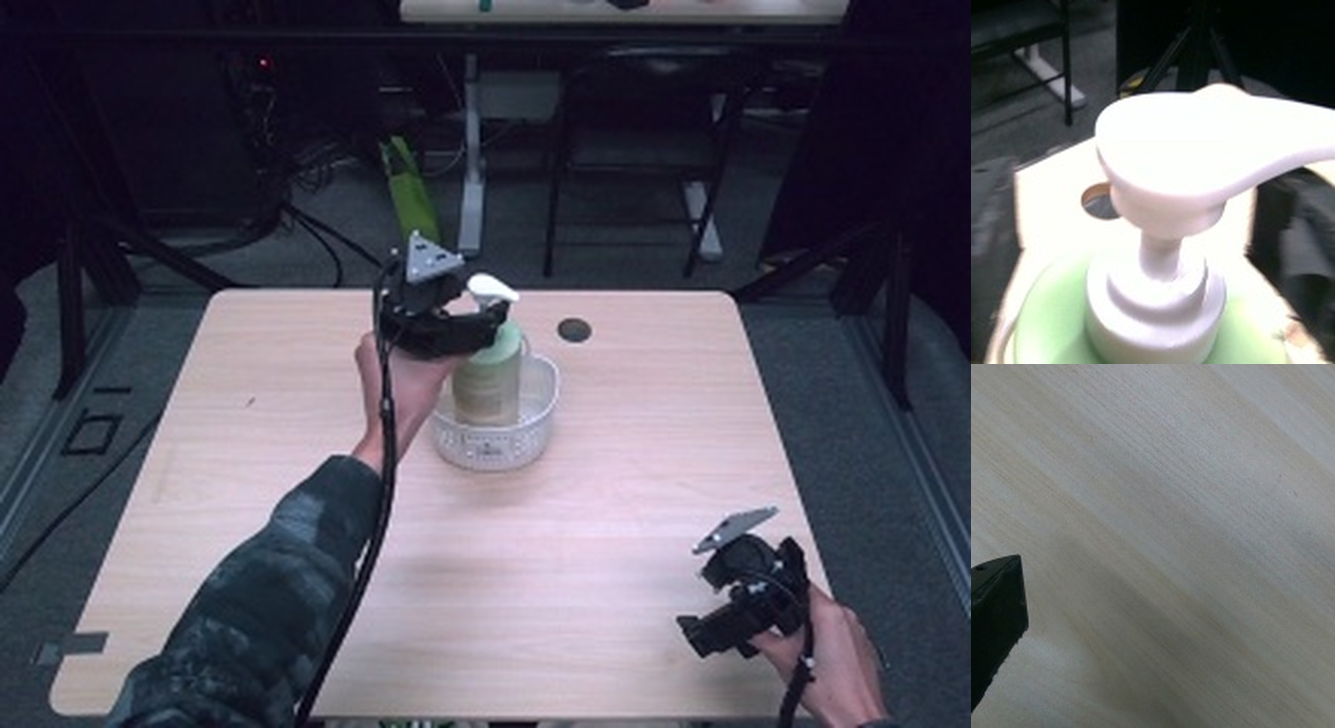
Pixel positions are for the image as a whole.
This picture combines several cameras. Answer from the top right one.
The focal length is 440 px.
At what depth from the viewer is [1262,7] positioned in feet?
4.44

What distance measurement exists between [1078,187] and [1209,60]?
114.7 centimetres

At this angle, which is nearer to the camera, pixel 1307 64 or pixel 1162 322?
pixel 1162 322

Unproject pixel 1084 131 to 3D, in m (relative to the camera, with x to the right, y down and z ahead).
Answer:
(-0.236, -0.170, 1.486)

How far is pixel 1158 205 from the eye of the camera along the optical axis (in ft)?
0.28

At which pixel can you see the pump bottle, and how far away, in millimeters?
[1156, 322], 102 millimeters

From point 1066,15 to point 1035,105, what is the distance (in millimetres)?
437

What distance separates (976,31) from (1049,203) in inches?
33.38

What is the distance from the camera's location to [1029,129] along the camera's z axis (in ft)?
4.79

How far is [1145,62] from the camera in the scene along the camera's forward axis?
149.4 centimetres

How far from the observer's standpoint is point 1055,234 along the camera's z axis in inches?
15.27

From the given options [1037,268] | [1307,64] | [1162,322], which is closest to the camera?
[1162,322]

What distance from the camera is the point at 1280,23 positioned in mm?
1340

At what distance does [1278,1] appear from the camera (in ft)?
4.29

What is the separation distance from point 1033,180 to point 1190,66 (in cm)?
113.7

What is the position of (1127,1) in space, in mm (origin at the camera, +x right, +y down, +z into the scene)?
(-78, -538, 1298)

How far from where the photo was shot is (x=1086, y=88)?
5.474ft
